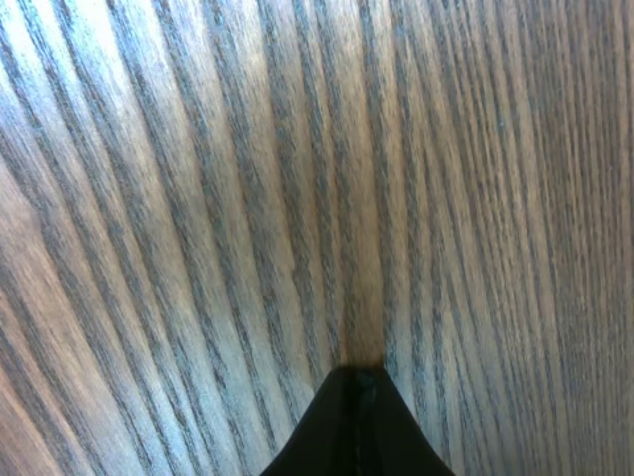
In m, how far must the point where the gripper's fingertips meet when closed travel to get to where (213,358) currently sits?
0.032

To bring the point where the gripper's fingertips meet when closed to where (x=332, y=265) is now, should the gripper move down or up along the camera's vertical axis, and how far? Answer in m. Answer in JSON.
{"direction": "up", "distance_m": 0.029}

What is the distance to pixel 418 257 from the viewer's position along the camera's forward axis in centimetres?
8.4

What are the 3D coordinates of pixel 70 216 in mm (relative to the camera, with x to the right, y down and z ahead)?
(-45, -4, 84)

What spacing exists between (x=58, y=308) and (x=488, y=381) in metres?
0.093

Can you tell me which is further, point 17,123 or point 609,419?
point 609,419

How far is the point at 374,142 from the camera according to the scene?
0.076 meters

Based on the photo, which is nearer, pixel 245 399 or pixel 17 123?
pixel 17 123

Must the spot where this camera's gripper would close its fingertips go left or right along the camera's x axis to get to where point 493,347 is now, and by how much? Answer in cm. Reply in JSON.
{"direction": "right", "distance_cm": 3.0}

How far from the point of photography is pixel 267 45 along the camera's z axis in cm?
7.1

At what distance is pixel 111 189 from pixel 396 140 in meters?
0.052

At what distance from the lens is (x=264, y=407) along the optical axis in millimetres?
99

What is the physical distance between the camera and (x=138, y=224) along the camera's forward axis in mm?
84

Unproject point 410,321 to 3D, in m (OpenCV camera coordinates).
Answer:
(0.020, 0.018, 0.090)

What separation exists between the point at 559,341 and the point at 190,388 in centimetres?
8.3

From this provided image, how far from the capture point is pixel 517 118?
0.241ft

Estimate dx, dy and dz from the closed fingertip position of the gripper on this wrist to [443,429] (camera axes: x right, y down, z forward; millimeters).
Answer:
(22, 12, 6)

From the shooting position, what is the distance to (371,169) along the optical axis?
7.8 cm

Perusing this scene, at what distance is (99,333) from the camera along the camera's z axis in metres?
0.094

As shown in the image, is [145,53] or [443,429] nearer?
[145,53]

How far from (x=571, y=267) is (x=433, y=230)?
0.031 meters

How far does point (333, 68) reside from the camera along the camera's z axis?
72 mm

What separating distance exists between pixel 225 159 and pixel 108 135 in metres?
0.020

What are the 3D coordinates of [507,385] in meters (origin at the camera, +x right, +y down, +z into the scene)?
(0.044, 0.034, 0.095)
